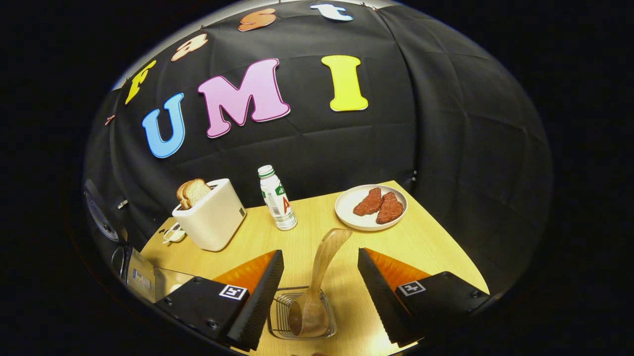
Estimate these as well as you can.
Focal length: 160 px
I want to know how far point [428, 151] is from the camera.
Maybe 610 millimeters.

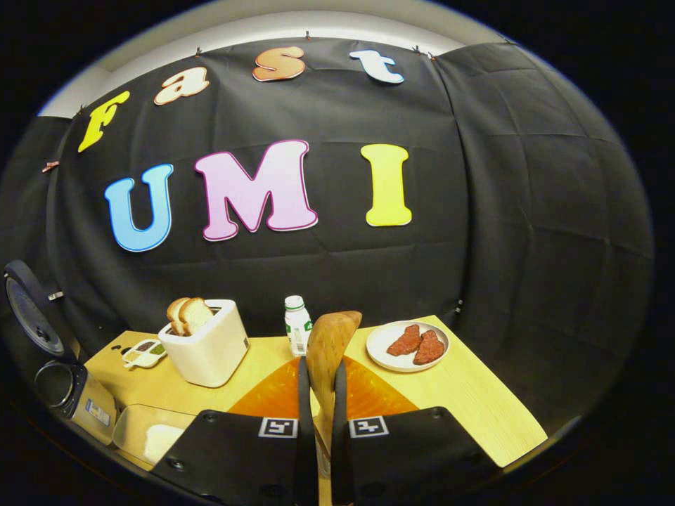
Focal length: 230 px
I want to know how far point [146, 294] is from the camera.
Maybe 583 millimeters.

